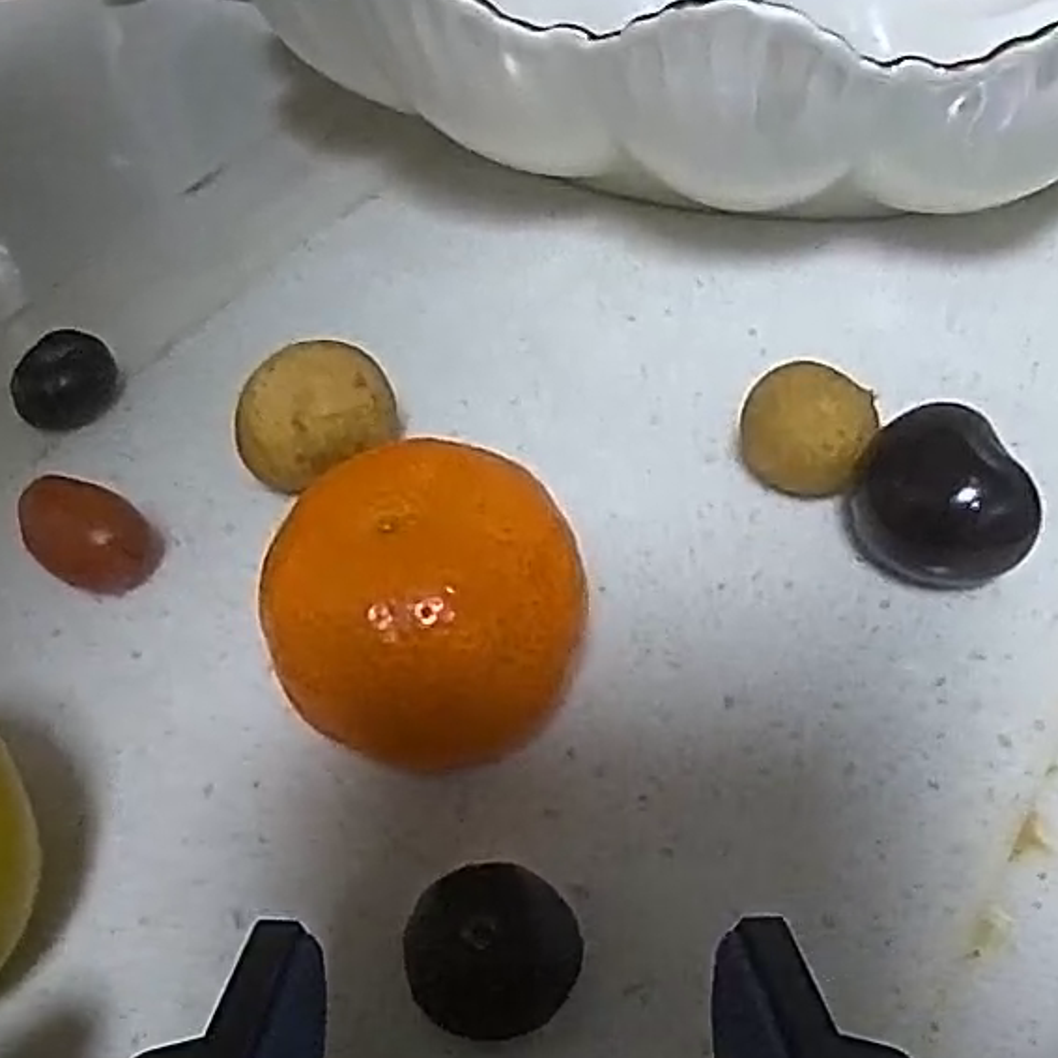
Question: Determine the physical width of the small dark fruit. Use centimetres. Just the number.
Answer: 2

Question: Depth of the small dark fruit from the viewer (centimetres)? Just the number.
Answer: 13

